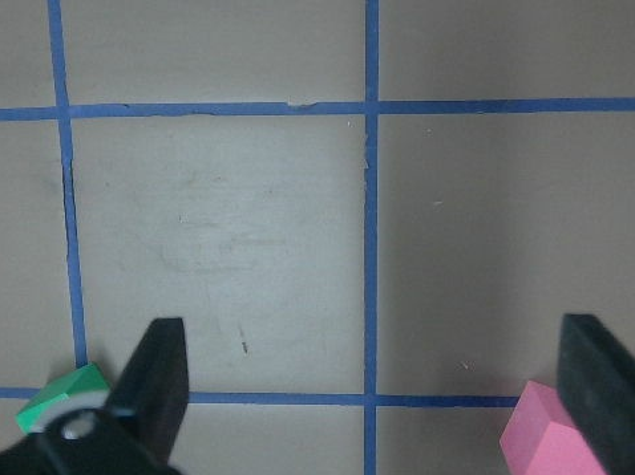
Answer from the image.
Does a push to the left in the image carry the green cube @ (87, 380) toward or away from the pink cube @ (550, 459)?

away from

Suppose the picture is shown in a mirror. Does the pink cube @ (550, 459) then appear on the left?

yes

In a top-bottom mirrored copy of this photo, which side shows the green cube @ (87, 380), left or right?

left

